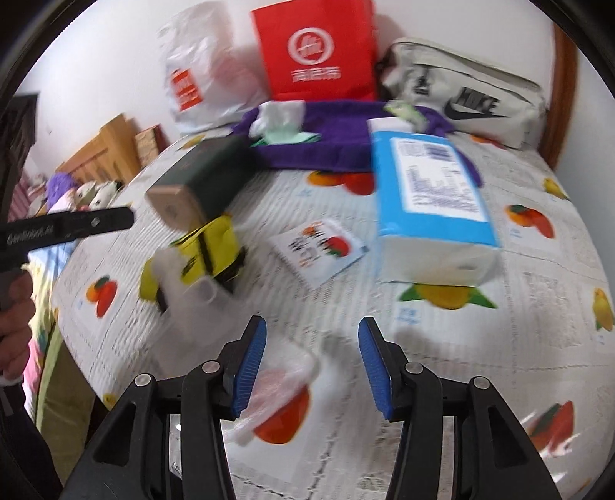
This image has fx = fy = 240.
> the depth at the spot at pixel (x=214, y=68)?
0.328 m.
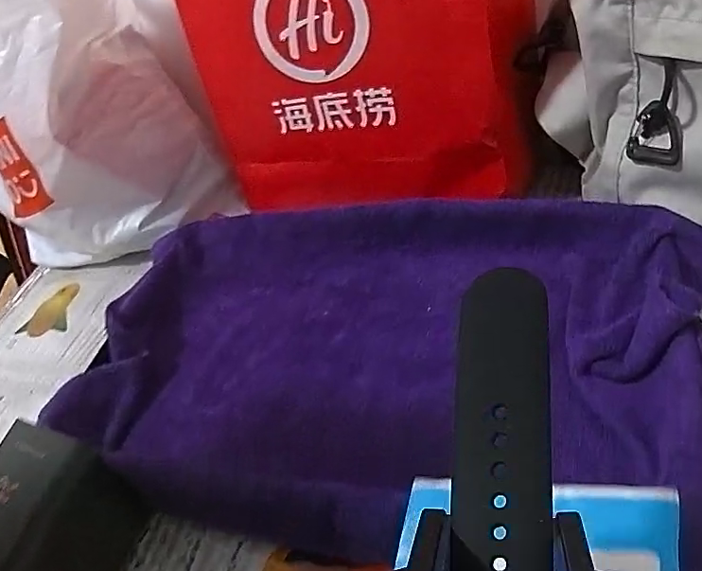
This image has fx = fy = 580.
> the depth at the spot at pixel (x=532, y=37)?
0.379 m.
